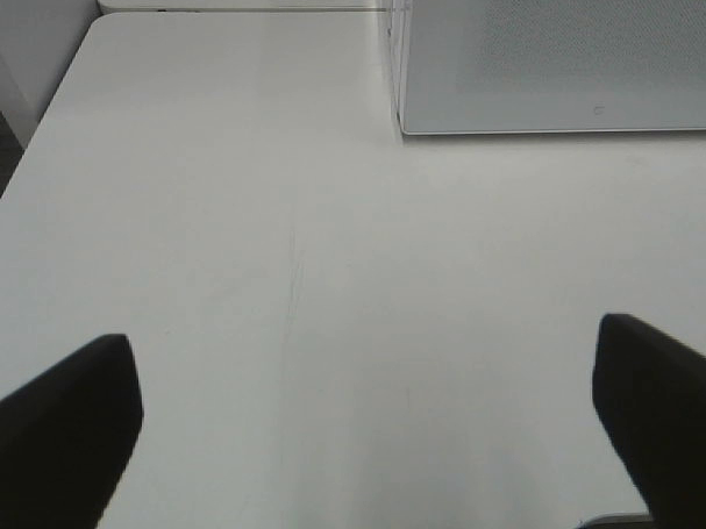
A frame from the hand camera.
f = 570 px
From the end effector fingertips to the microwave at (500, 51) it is 0.388 m.
